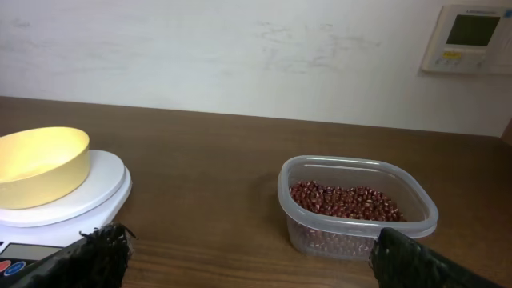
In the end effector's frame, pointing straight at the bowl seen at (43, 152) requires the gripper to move down.
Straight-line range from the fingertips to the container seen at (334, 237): 0.196 m.
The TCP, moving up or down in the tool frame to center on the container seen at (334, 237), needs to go 0.124 m down.
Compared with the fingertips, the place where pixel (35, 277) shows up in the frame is lower.
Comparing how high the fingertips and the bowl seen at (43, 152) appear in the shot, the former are lower.
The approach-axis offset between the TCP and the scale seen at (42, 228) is 0.137 m.
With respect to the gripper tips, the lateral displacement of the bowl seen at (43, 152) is 0.279 m left.
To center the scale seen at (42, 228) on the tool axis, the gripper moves 0.225 m left and 0.124 m down.
